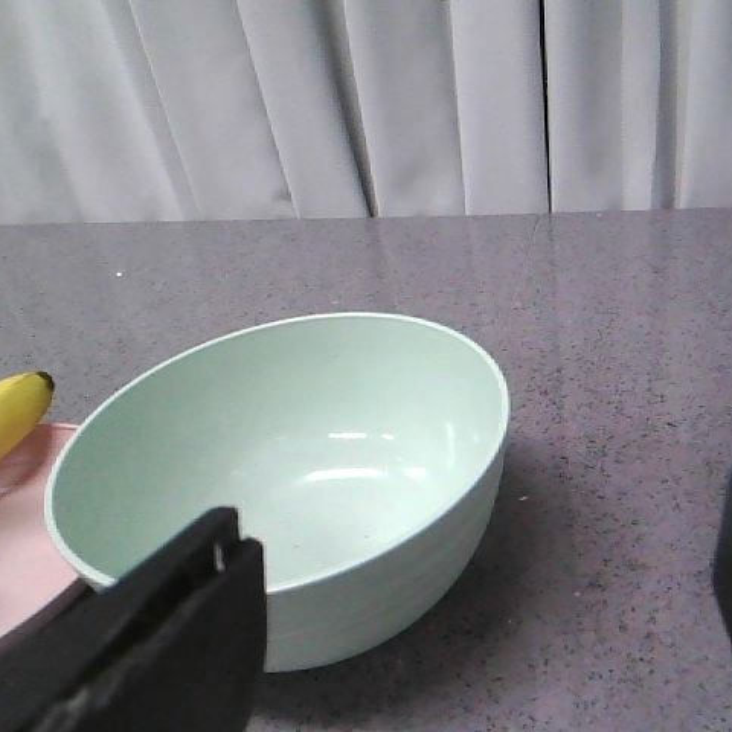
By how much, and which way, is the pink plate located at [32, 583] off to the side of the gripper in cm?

Left by 23.1 cm.

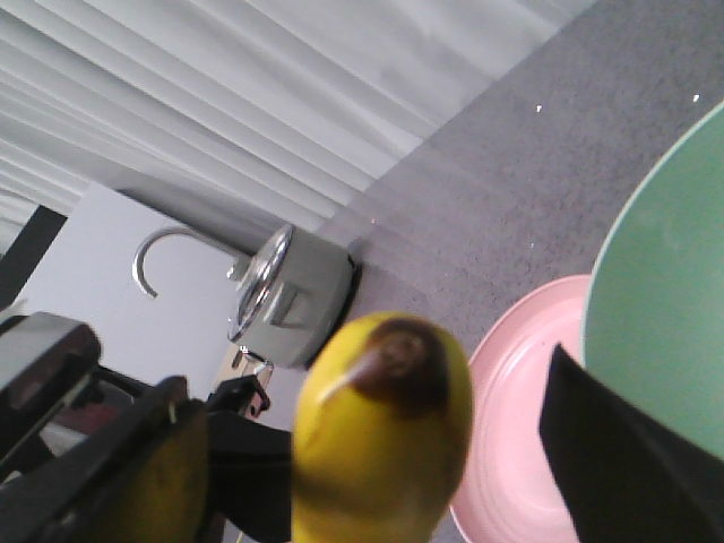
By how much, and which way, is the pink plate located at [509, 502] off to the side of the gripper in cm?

Right by 9.8 cm.

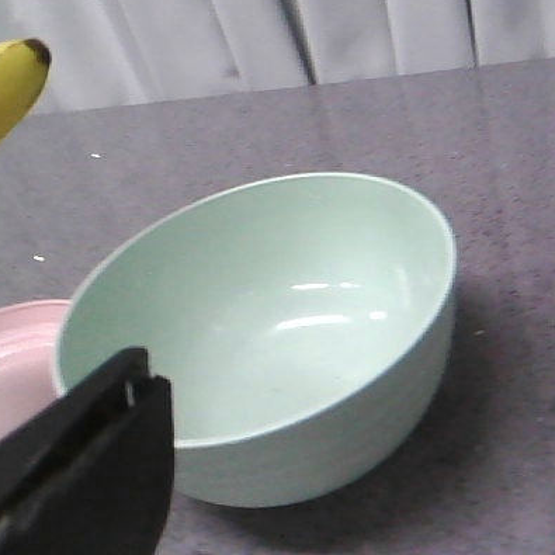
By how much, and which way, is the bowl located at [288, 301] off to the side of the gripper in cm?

Left by 5.1 cm.

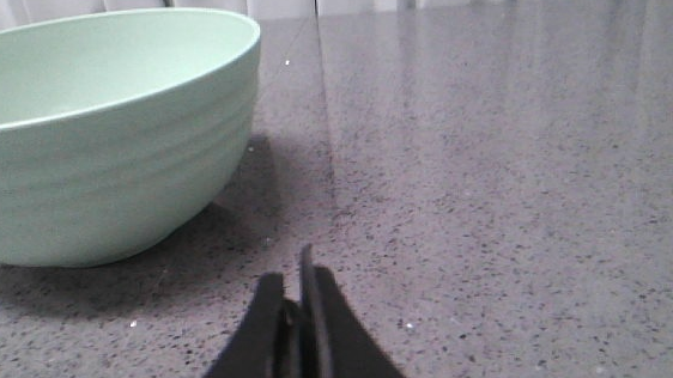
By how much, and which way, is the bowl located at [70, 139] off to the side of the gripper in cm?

Left by 8.1 cm.

